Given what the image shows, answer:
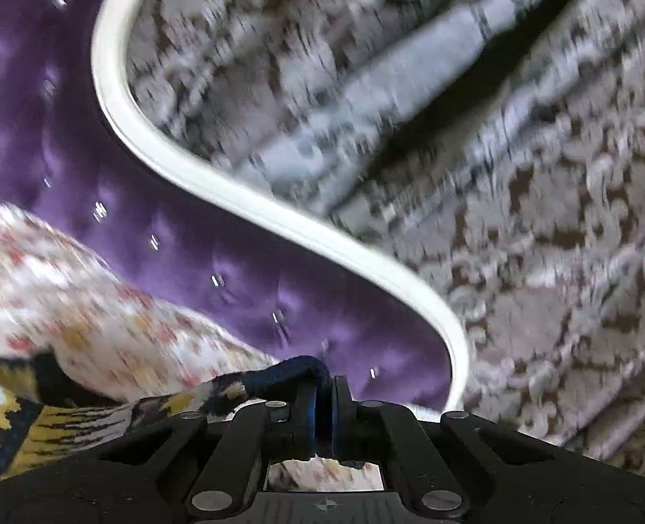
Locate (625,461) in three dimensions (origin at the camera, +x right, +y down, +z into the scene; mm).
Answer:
(669, 416, 569)

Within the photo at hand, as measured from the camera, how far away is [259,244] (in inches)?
20.44

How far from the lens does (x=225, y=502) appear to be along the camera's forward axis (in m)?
0.056

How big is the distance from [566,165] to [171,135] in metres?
0.588

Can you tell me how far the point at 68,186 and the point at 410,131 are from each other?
1.540 ft

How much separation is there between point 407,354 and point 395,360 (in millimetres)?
23

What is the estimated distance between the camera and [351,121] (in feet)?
1.534

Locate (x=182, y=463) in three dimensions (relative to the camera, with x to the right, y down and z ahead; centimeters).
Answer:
(-3.0, 4.2, 7.0)

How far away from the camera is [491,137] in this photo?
1.253ft

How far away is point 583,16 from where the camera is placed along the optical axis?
339 mm

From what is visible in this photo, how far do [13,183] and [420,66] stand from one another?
1.828 feet

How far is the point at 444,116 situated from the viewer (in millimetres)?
488

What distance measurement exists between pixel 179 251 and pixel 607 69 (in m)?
0.657

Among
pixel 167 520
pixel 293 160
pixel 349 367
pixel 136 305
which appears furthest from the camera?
pixel 349 367

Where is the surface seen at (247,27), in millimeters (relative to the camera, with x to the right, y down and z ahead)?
(-106, -335, 473)

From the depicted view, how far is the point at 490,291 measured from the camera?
63.1cm

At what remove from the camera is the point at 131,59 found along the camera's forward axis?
44.0 cm

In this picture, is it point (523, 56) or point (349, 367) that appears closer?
point (523, 56)

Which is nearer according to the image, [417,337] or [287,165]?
[287,165]

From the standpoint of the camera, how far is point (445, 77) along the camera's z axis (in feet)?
1.452

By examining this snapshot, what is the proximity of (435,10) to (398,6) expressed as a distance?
0.049 meters

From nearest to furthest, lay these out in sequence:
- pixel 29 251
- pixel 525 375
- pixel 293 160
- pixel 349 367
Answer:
1. pixel 29 251
2. pixel 293 160
3. pixel 349 367
4. pixel 525 375

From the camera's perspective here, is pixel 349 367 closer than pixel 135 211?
No
